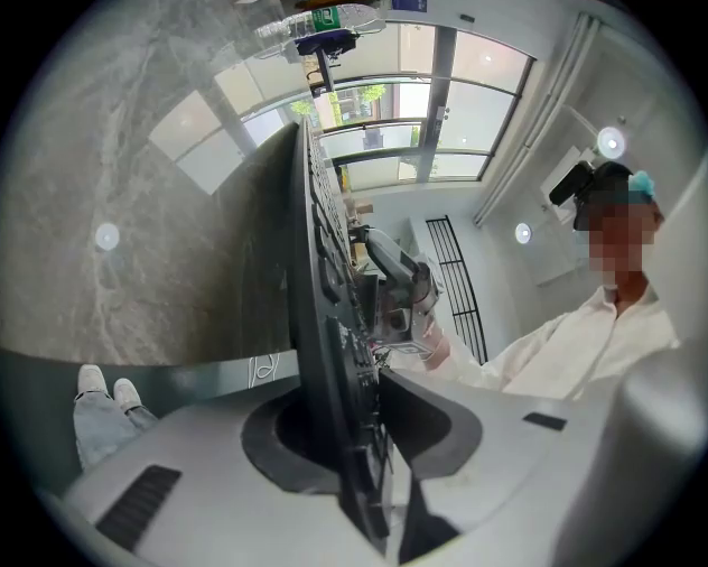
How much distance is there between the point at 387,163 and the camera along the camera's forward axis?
337.0 centimetres

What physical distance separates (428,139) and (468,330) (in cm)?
463.7

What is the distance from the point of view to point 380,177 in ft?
12.277

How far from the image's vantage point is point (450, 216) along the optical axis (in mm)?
4797

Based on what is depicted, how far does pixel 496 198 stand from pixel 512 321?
135.65 inches

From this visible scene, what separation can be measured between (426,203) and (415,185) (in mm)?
668

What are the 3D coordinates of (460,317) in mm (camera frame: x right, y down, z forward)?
(2836, 902, 4010)

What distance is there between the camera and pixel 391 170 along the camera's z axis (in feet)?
11.747

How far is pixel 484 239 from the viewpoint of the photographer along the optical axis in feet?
14.646

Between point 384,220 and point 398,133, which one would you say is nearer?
point 398,133

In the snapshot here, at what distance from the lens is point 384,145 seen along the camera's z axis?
9.632 ft

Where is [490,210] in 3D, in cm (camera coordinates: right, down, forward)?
(395.1, -216.2, 393.5)

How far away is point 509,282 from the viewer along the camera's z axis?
3.984m

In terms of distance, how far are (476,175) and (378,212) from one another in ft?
10.078

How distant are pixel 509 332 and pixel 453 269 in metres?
2.450

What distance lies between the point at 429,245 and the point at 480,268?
1661 mm

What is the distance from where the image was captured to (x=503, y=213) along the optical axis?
156.88 inches

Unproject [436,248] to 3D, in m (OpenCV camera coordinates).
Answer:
(2.403, -1.040, 4.622)

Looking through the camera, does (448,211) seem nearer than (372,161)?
No

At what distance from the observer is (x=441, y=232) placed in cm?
472.0
